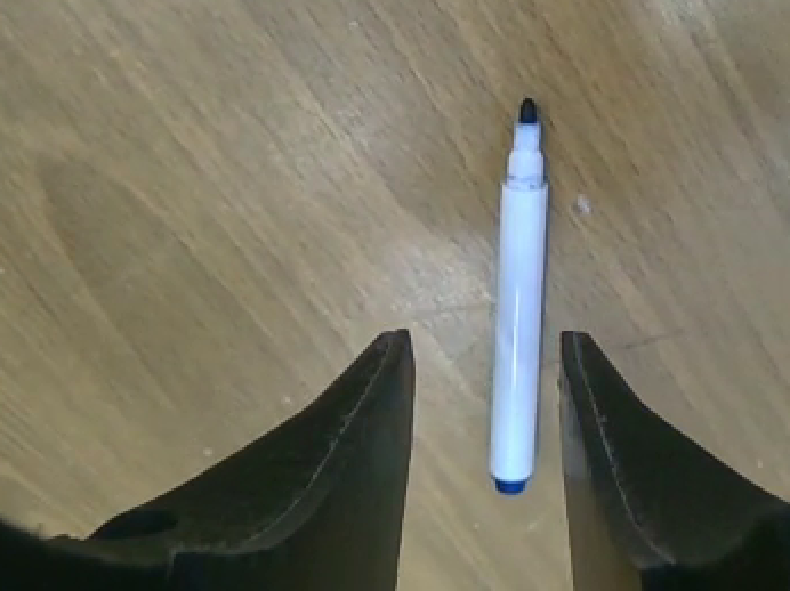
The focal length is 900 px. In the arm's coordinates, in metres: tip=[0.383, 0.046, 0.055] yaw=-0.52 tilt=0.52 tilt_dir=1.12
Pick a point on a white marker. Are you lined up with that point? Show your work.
White marker: pixel (526, 190)
Spot straight below the gripper: (495, 274)
Offset right in the image ≈ 0.007 m
Offset up in the image ≈ 0.018 m
Image right, in the arm's axes = (cos(yaw), sin(yaw)) = (cos(-0.52), sin(-0.52)) = (0.868, -0.497)
Image up, in the arm's axes = (-sin(yaw), cos(yaw)) = (0.497, 0.868)
Move = offset right × image right + offset up × image up = 0.007 × (0.868, -0.497) + 0.018 × (0.497, 0.868) = (0.015, 0.012) m
New position = tip + move = (0.383, 0.046) + (0.015, 0.012) = (0.398, 0.058) m
Length of the move = √(0.015² + 0.012²) = 0.019 m
Lined up (within 0.02 m)? 0.019 < 0.02, so yes
